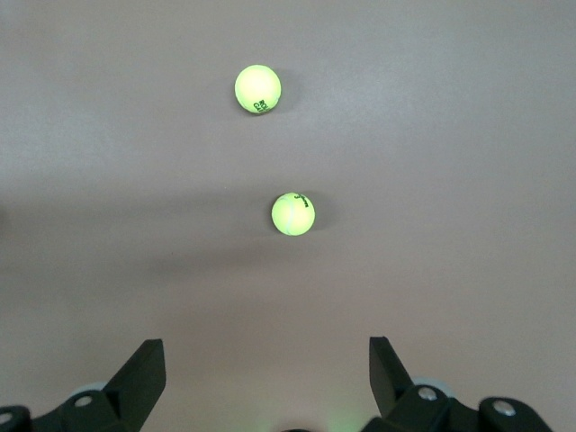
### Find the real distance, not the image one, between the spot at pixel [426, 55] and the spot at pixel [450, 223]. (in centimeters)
26.9

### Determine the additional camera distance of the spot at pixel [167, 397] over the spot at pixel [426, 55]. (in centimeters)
14.7

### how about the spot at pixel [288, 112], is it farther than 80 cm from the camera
No.

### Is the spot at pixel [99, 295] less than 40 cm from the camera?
No.

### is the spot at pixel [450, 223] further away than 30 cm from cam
Yes.

